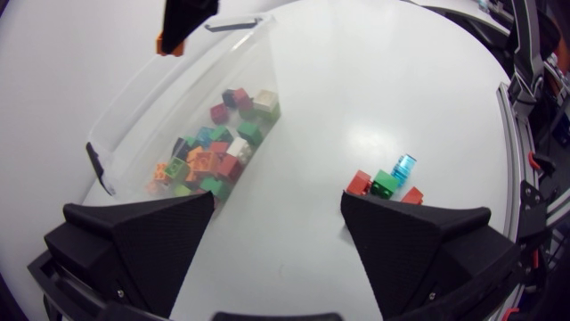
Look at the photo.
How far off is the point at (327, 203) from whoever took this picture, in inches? 10.1
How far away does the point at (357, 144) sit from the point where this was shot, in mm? 293
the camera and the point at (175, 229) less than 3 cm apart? nope
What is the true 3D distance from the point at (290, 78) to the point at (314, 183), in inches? 9.6
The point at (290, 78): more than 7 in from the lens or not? yep
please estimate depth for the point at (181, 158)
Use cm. 18.8
